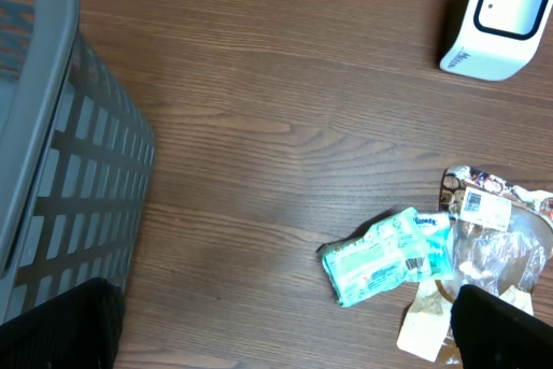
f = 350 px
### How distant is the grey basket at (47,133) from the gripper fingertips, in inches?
5.2 in away.

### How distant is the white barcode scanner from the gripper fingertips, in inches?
16.0 in away.

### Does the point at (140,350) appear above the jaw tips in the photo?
No.

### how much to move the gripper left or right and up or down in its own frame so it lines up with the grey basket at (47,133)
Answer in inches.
Shift 4.1 in to the left and 0.8 in up.

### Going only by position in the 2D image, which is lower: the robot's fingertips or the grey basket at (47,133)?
In the 2D image, the robot's fingertips appear lower than the grey basket at (47,133).

